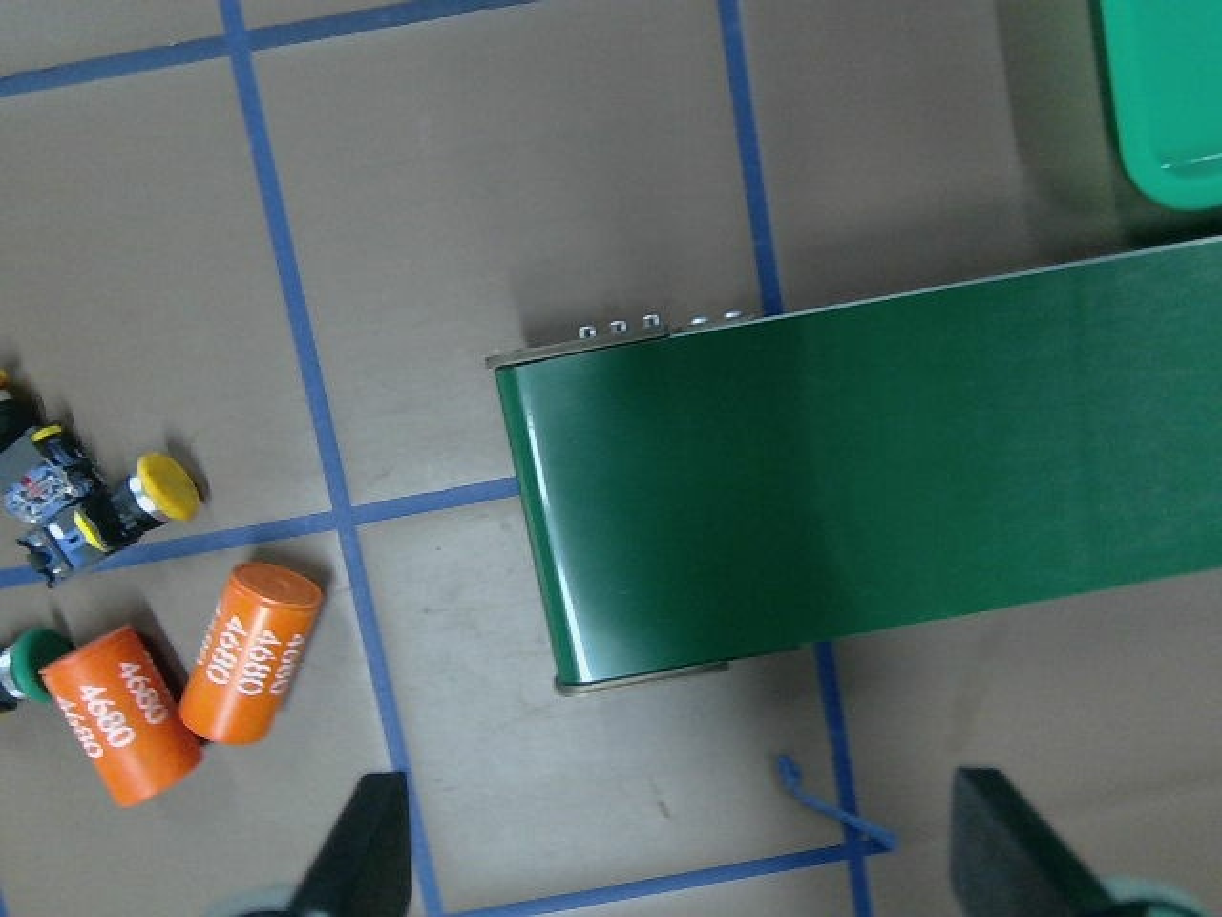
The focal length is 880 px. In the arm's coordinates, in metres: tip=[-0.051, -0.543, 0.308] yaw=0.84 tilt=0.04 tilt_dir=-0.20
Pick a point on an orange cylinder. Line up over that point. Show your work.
Orange cylinder: pixel (264, 616)
Going straight down, the gripper lands at: (634, 518)
Gap right in the image ≈ -0.177 m
Gap up in the image ≈ -0.053 m
Image right, in the arm's axes = (cos(yaw), sin(yaw)) = (cos(0.84), sin(0.84)) = (0.667, 0.745)
Image up, in the arm's axes = (-sin(yaw), cos(yaw)) = (-0.745, 0.667)
Move = gap right × image right + gap up × image up = -0.177 × (0.667, 0.745) + (-0.053) × (-0.745, 0.667) = (-0.079, -0.167) m
Target = tip + move = (-0.051, -0.543) + (-0.079, -0.167) = (-0.130, -0.710) m
Distance to move = √((-0.079)² + (-0.167)²) = 0.185 m
Lined up before the move (within 0.02 m)? 0.185 ≥ 0.02, so no
